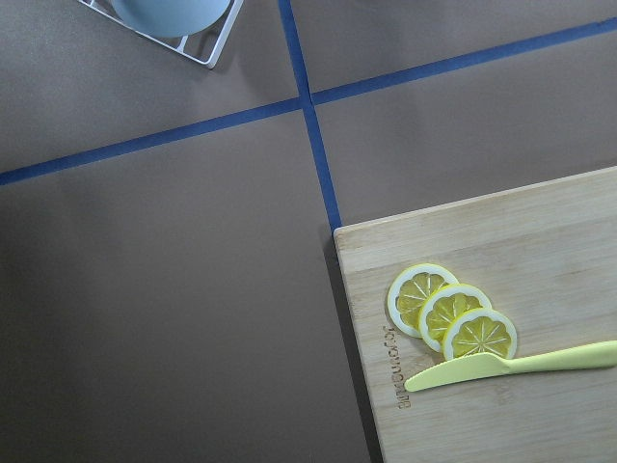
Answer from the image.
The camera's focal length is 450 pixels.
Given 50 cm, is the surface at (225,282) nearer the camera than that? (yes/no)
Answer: yes
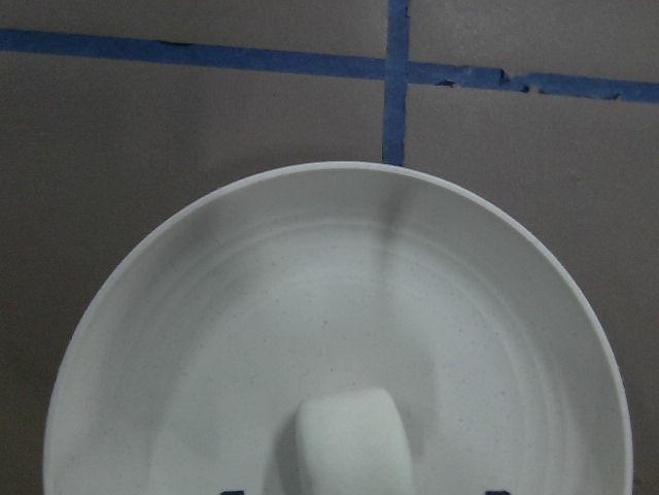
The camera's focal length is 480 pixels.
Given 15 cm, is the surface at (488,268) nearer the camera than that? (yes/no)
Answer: no
